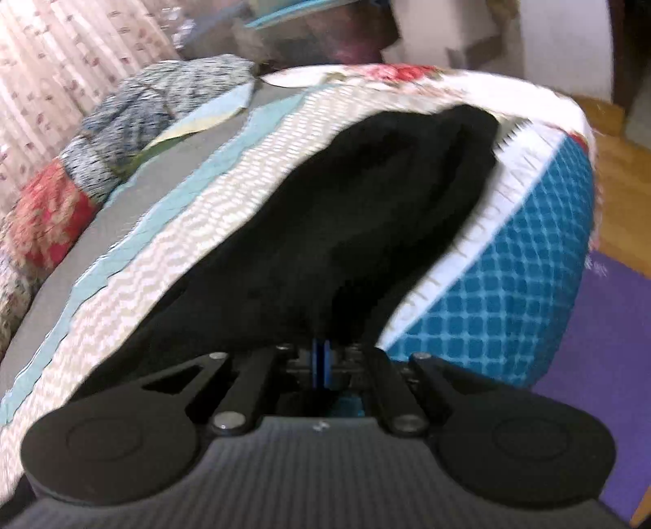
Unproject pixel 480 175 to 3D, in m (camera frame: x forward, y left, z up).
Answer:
(0.216, -0.131, 0.070)

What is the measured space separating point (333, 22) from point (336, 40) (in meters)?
0.04

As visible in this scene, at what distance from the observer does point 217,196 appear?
1.222ft

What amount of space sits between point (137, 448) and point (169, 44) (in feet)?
4.92

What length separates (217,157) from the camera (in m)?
0.45

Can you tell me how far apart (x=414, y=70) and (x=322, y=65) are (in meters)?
0.26

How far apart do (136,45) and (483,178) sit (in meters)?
1.44

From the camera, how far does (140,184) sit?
55.5 centimetres

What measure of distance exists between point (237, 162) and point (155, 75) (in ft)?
2.01

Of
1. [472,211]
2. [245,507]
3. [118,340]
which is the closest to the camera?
[245,507]

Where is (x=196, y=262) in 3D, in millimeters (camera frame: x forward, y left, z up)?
(295, 126, 0)

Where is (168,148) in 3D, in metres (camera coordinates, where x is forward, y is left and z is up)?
(0.600, 0.345, 0.260)

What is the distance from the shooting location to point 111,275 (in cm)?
38.3

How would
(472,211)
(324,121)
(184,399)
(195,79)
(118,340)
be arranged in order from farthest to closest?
(195,79) > (324,121) > (118,340) > (472,211) > (184,399)

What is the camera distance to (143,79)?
674 millimetres

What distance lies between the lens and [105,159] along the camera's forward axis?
1.868ft

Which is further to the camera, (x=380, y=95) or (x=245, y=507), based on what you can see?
(x=380, y=95)

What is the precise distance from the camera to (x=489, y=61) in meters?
0.37

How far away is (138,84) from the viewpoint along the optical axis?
0.66m

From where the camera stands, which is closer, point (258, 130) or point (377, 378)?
point (377, 378)

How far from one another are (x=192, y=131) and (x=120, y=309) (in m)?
0.43

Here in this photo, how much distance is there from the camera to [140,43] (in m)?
0.89

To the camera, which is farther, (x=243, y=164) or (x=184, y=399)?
(x=243, y=164)
